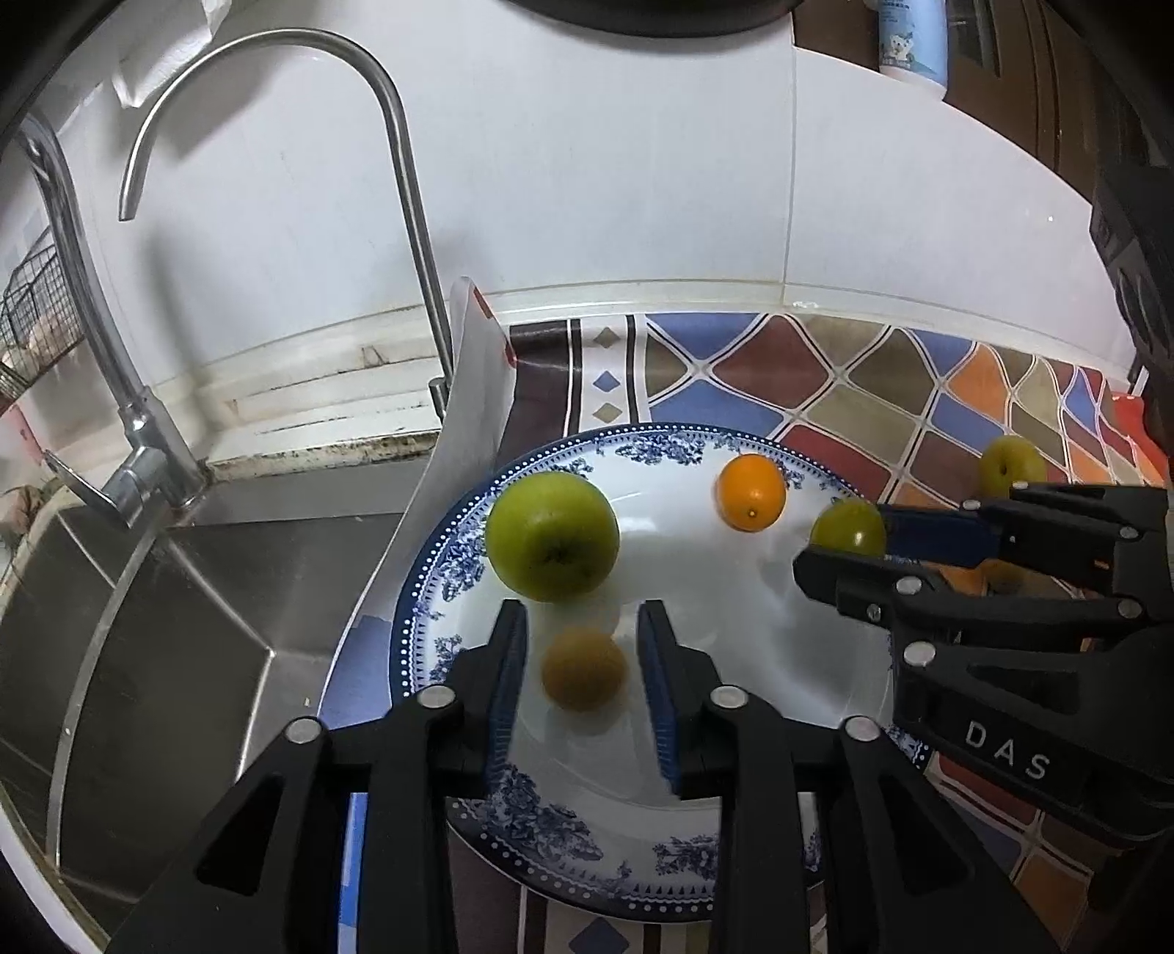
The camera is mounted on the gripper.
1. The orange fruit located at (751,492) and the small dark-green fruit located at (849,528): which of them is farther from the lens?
That's the orange fruit.
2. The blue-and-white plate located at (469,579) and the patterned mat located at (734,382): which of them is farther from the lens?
That's the patterned mat.
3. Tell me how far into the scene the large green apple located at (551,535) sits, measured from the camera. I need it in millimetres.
Depth: 153 mm.
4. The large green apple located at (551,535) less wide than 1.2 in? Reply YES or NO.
NO.
